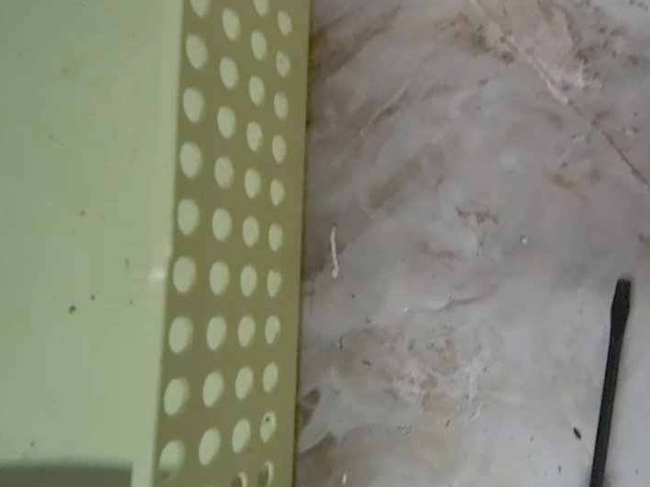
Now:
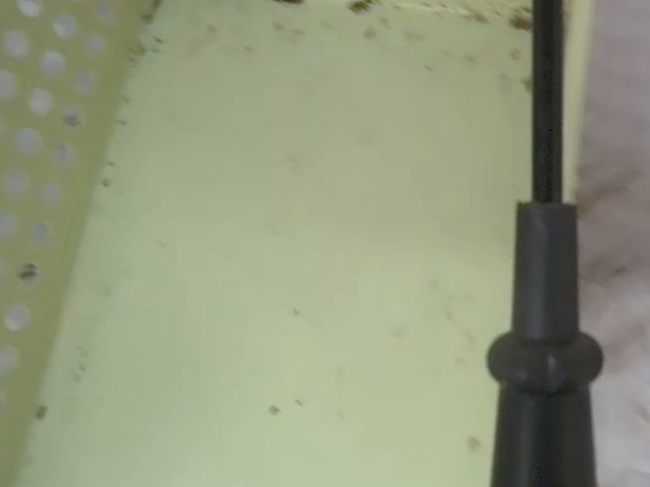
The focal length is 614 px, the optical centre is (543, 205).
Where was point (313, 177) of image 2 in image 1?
[88, 81]
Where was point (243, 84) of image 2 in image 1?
[19, 7]
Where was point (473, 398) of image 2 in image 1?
hidden
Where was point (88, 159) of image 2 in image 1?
out of view
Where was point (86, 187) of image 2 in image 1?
out of view
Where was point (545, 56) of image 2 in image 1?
moved
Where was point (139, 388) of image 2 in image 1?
out of view
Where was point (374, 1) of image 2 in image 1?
out of view
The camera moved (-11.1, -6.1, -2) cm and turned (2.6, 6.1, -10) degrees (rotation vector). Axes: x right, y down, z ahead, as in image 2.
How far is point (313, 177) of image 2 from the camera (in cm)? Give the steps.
Match in image 1: (88, 81)
Lens distortion: small, but non-square pixels can throw off triangulation
Depth ≈ 26.1 cm
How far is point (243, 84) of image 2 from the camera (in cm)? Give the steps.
Match in image 1: (19, 7)
Lens distortion: small, but non-square pixels can throw off triangulation
Depth ≈ 26.9 cm
